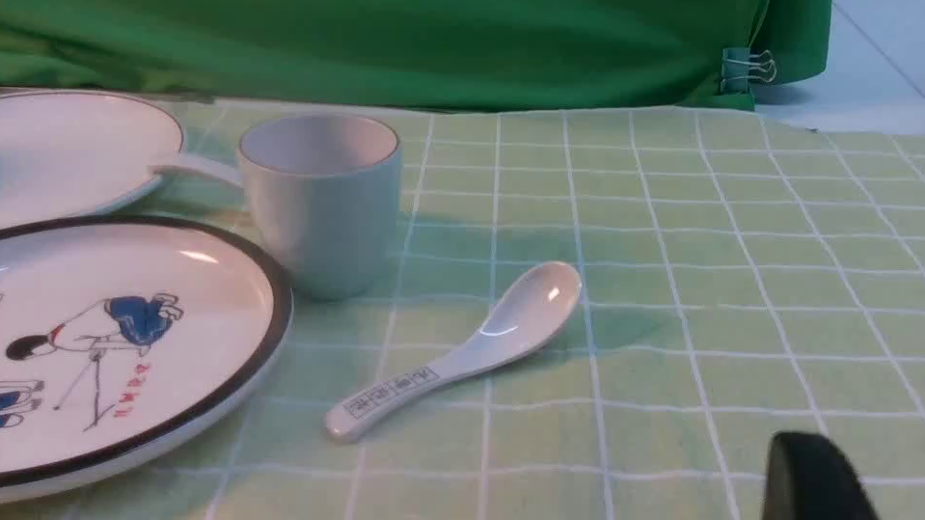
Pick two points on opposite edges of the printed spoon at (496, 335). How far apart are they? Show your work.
Real size ~ 13.1 cm
Edges: (347, 440), (580, 277)
Apparent size = sqrt((580 - 347)**2 + (440 - 277)**2) = 284 px
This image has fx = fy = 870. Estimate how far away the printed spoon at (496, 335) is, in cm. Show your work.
Depth = focal length * real size / apparent size = 870 * 13.1 / 284 = 40.1 cm
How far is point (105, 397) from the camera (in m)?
0.36
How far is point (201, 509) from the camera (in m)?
0.32
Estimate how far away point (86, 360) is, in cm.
37.6
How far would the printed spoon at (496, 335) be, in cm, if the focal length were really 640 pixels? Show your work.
Depth = focal length * real size / apparent size = 640 * 13.1 / 284 = 29.5 cm
